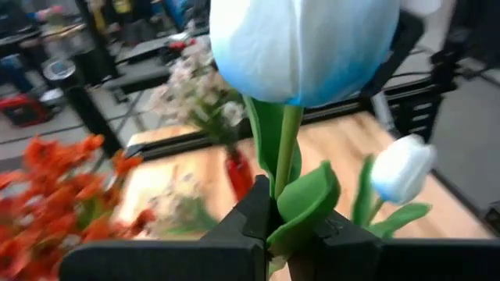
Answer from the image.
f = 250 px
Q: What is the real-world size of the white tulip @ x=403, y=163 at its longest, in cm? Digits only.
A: 4.5
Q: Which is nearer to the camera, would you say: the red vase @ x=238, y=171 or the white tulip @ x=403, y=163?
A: white tulip
